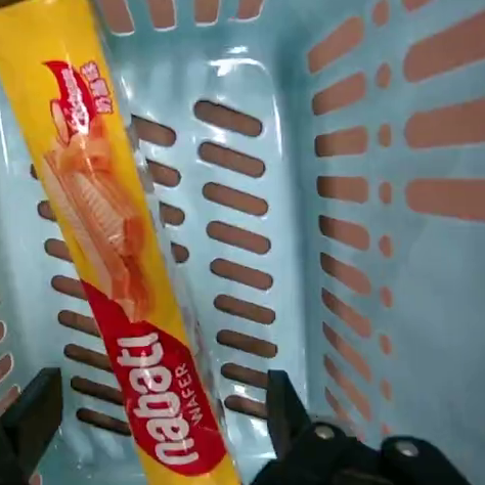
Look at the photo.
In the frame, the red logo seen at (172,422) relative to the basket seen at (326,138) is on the left.
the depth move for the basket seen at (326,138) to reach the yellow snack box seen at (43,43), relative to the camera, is closer
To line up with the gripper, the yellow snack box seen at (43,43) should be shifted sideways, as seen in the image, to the right.
